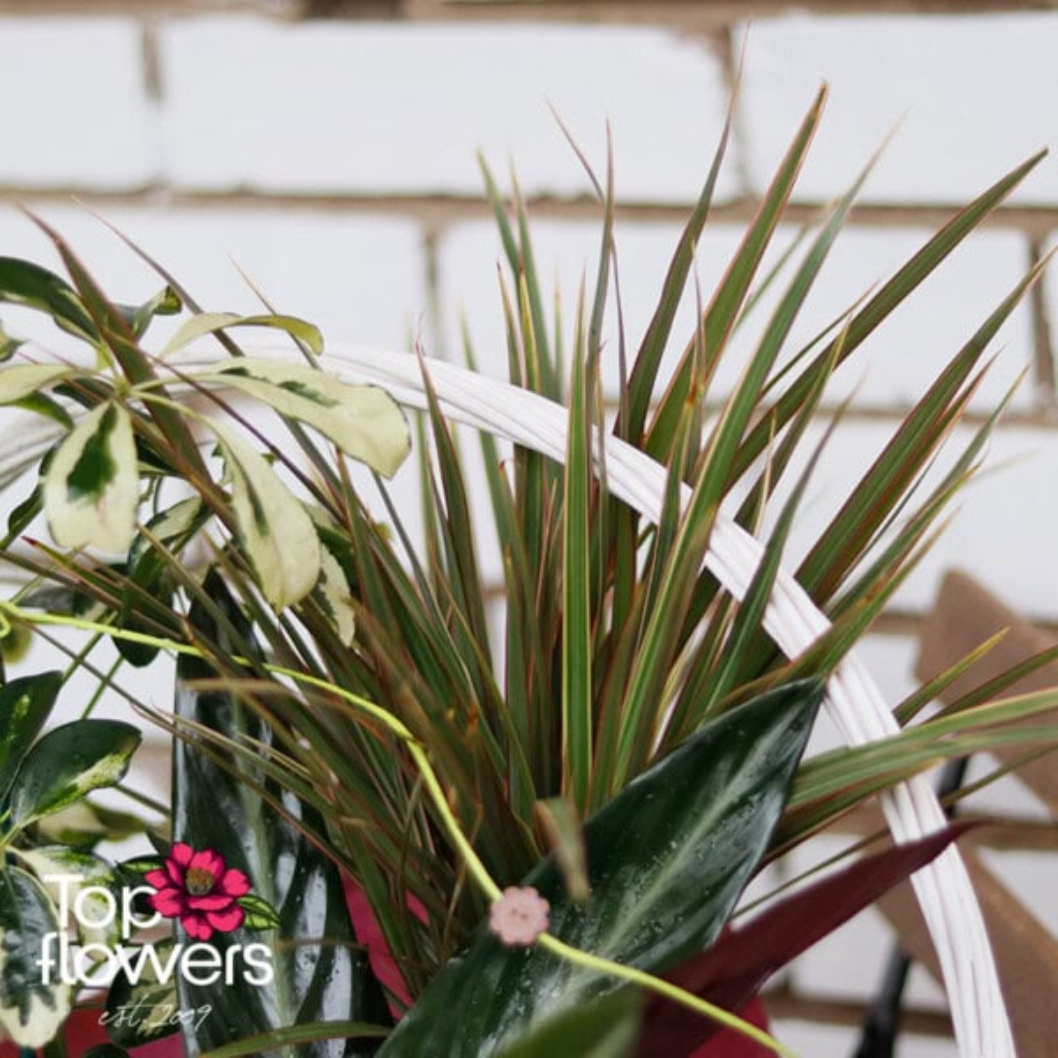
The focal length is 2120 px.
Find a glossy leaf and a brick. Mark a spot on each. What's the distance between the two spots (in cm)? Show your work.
Glossy leaf: at (268, 875), depth ≈ 62.1 cm
Brick: at (831, 300), depth ≈ 101.9 cm
Offset in the image plane ≈ 30.5 cm
Depth offset = 101.9 − 62.1 = 39.8 cm
Straight-line distance = √(offset in the image plane² + depth offset²) = √(30.5² + 39.8²) = 50.1 cm
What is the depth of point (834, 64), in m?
0.98
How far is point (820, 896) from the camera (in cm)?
51.7
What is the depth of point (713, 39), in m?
0.99
